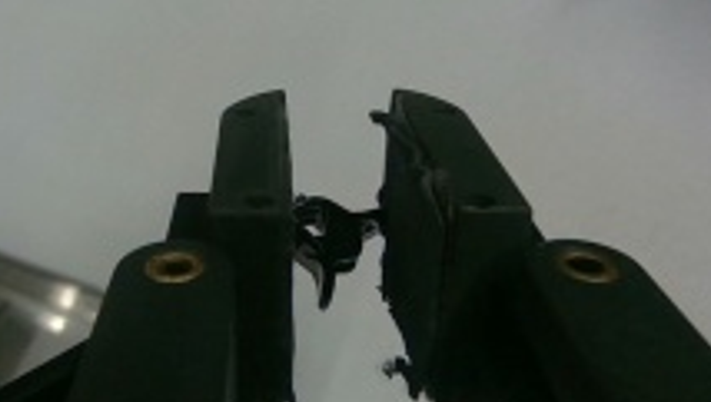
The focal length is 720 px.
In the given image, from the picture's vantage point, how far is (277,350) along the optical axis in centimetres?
8.4

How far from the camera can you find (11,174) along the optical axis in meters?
0.29

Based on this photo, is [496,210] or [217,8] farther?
[217,8]

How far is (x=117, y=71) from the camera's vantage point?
321 mm

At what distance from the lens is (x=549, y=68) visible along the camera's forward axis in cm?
32.4

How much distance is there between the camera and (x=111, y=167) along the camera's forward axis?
0.30 meters

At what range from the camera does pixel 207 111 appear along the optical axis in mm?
311

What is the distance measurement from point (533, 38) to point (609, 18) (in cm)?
3.7

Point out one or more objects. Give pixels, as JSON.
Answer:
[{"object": "small black clip", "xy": [327, 237]}]

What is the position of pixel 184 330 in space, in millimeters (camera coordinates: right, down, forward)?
(-15, 11, 64)

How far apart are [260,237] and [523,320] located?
2.8cm

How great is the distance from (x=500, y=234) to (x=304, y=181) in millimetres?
220

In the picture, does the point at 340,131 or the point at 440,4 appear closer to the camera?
the point at 340,131

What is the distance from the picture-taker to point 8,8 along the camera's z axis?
0.34m

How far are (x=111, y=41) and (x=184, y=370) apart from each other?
0.996 ft

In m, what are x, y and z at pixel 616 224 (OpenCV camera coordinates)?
(0.097, 0.008, 0.287)

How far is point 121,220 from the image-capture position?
28.3cm

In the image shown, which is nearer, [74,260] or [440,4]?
[74,260]
